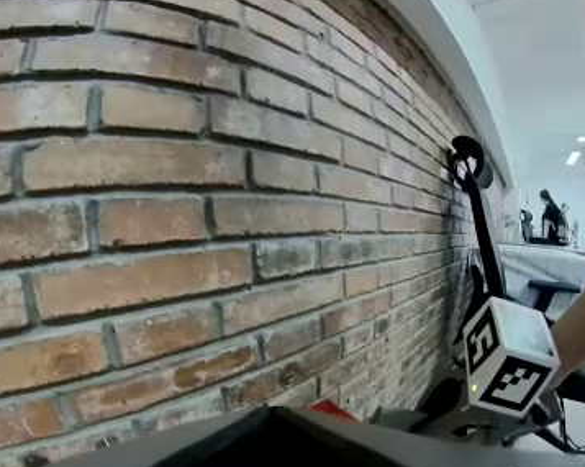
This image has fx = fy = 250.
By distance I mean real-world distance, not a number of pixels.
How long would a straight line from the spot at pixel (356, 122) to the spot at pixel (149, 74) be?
359 millimetres
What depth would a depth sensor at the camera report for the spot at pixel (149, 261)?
223 millimetres
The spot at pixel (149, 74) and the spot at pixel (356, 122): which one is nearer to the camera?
the spot at pixel (149, 74)
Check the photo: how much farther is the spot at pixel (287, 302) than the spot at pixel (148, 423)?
145 millimetres
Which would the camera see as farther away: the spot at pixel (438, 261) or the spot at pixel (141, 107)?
the spot at pixel (438, 261)
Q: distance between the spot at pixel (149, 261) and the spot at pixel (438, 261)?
841 millimetres
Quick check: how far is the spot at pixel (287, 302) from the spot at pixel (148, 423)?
242 millimetres
